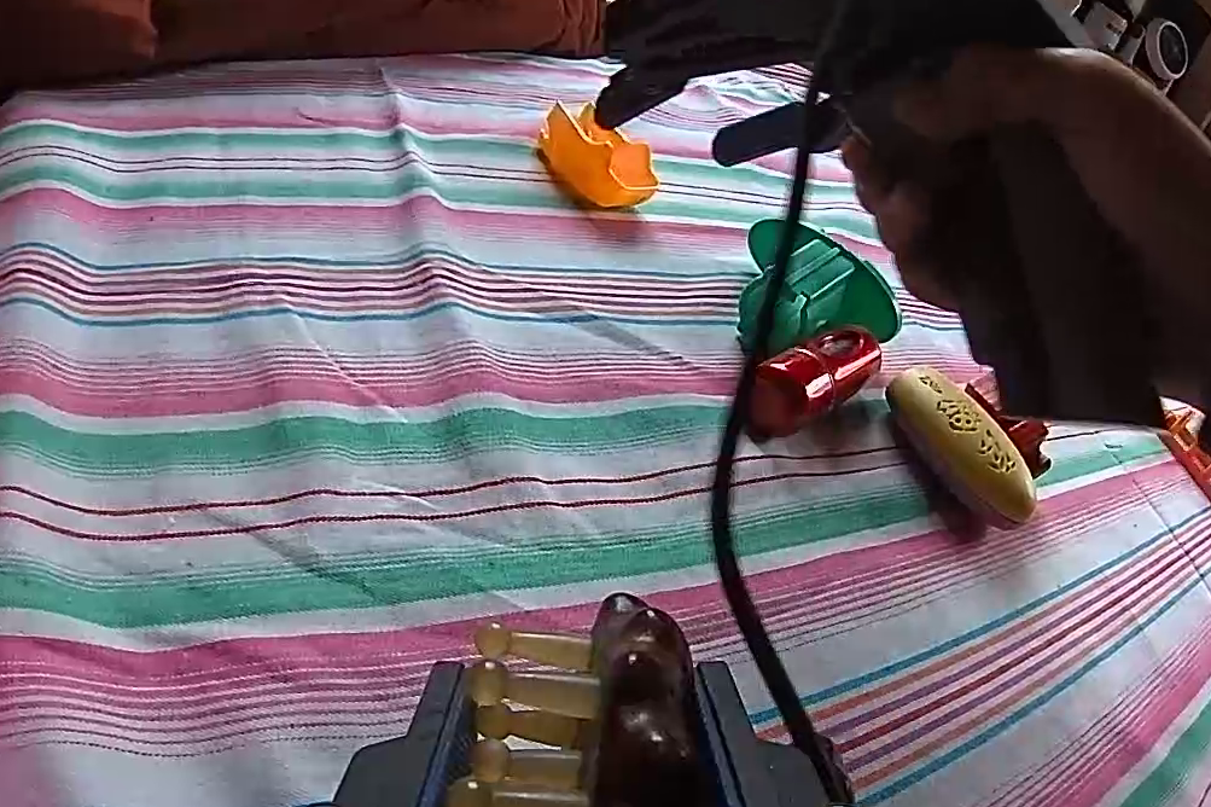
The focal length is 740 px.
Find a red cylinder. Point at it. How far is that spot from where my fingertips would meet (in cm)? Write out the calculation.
Where the fingertips would meet: at (573, 679), depth ≈ 13.1 cm
Red cylinder: at (819, 381), depth ≈ 23.4 cm
Forward = object depth - fingertip depth = 23.4 - 13.1 = 10.3 cm
Right of the fingertips ≈ 8.1 cm
Down from the fingertips ≈ -6.9 cm
Straight-line distance = sqrt(forward^2 + right^2 + down^2) = sqrt(10.3^2 + 8.1^2 + (-6.9)^2) = 14.8 cm
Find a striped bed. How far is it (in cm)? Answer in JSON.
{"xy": [245, 369], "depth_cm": 19.3}
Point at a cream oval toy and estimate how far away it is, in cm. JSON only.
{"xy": [964, 447], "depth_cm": 23.4}
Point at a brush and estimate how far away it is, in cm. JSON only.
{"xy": [638, 779], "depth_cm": 9.1}
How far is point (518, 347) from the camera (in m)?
0.233
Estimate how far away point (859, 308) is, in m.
0.280
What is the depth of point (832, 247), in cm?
27.9
